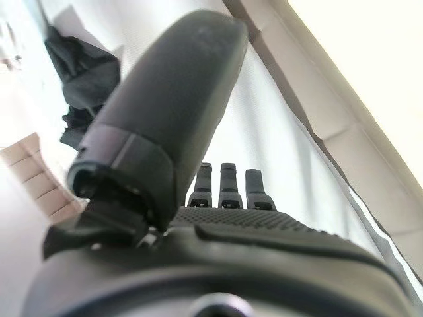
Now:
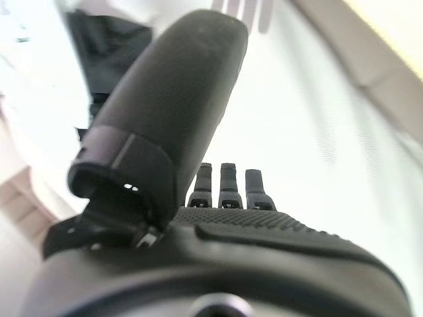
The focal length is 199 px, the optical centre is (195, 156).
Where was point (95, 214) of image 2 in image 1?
on the gripper
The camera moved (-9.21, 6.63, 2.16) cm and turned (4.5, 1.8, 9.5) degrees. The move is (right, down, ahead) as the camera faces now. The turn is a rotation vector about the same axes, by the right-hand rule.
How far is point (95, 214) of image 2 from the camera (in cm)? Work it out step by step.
In image 1: it moves with the camera, so can't triangulate
Depth ~ 5.3 cm
